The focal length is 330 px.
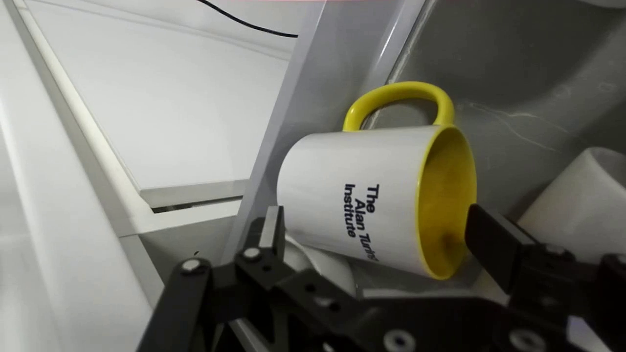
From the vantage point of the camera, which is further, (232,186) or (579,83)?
(232,186)

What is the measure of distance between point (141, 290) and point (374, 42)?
0.206 metres

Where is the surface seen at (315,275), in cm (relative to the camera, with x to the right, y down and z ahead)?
(0.2, 2.8, 9.5)

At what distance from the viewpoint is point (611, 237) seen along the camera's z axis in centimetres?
11.4

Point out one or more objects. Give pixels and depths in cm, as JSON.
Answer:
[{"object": "yellow-handled mug", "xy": [386, 181], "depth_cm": 16.1}, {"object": "pale mug", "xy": [572, 205], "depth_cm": 12.6}]

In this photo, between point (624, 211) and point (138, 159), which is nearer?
point (624, 211)

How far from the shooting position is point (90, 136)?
279mm

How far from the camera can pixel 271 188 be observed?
25.8 centimetres

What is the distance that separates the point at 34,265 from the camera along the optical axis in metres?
0.170

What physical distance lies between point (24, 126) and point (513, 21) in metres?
0.327

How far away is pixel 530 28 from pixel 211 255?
0.910ft

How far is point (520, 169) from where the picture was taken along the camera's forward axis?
0.623 feet

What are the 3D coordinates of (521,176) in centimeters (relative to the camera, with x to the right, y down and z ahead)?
(12.1, 0.1, 19.0)

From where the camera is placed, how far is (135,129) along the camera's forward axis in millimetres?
308

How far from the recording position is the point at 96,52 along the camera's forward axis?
17.19 inches

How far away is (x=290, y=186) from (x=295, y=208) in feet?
0.047

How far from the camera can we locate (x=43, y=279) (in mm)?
157

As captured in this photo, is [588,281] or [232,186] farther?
[232,186]
